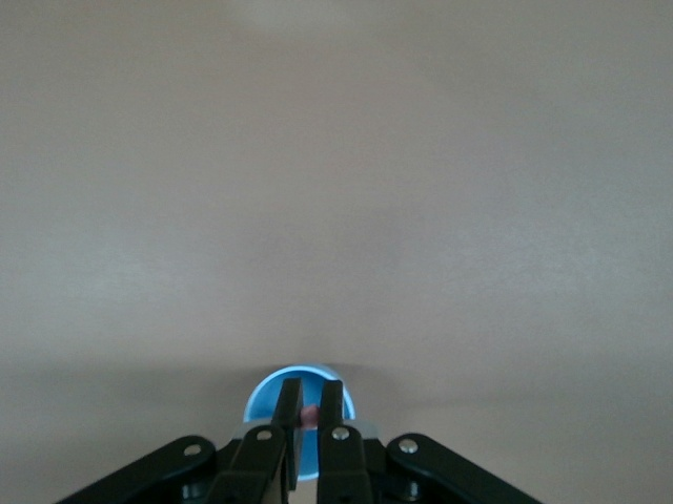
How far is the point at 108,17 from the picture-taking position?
18.16 inches

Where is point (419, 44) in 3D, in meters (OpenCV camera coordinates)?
(0.087, -0.228, 0.440)

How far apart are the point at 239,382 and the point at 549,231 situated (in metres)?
0.34

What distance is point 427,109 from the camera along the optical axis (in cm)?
42.9

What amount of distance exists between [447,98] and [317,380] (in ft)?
1.03

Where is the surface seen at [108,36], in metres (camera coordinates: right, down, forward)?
(-0.262, -0.248, 0.458)

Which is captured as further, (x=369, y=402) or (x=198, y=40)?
(x=198, y=40)

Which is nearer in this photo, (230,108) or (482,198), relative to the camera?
(482,198)

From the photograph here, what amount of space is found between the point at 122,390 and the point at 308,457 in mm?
245

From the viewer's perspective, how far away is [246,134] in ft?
1.42

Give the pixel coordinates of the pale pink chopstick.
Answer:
(310, 417)

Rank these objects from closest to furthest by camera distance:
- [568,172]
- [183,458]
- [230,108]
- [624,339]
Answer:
1. [183,458]
2. [624,339]
3. [568,172]
4. [230,108]

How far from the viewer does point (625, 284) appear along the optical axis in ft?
1.29

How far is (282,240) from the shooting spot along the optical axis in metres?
0.41

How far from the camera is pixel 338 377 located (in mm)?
385

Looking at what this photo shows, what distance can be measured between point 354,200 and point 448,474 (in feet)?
1.11

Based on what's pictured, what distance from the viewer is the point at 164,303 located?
41.1cm

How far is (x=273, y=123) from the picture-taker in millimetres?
435
